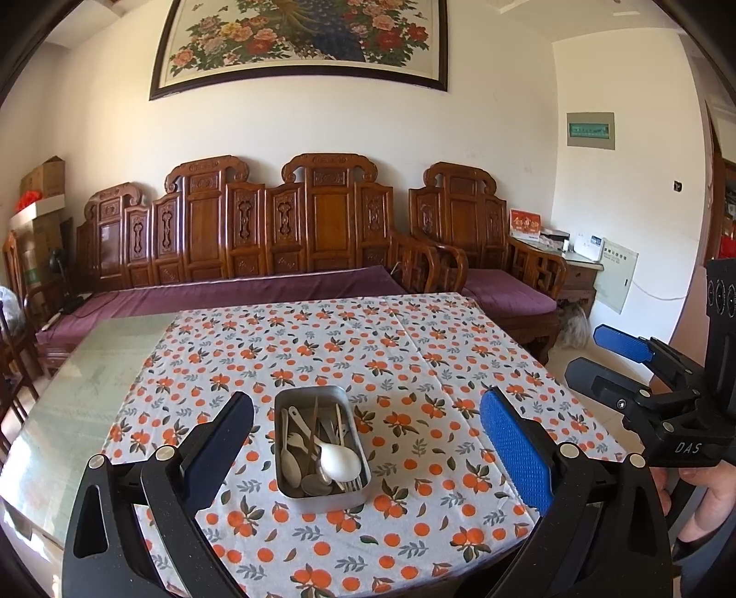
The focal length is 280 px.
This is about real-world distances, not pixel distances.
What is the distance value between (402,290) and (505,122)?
1458mm

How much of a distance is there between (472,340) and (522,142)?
174.2 cm

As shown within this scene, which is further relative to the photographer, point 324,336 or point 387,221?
point 387,221

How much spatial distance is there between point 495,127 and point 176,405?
7.081 feet

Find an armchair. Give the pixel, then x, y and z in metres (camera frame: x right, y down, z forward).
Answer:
(483, 258), at (0.745, -0.352, 1.690)

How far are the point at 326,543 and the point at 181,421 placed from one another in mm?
342

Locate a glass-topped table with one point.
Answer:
(92, 377)

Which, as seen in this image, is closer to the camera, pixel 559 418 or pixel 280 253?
pixel 559 418

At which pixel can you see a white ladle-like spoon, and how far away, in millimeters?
(339, 462), 348 millimeters

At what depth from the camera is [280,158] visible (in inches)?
52.85

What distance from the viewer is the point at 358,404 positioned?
512 millimetres

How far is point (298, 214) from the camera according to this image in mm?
1417

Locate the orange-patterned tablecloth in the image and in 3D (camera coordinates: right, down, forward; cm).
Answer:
(414, 368), at (10.4, 12.3, 61.4)

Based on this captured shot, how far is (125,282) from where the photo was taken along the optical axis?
4.071 feet

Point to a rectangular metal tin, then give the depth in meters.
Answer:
(286,495), 0.293 meters

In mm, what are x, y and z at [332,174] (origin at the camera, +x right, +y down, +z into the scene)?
(-192, -752, 1400)

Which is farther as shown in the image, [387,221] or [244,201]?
[387,221]

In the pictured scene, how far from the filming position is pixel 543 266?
1.375 meters

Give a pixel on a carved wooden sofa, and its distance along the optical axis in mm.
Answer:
(258, 239), 1396 mm

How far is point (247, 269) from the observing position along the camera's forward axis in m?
1.427

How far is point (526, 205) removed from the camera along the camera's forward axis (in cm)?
176.0

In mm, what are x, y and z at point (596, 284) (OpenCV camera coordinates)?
(1600, -201, 1498)

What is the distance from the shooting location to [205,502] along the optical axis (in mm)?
64
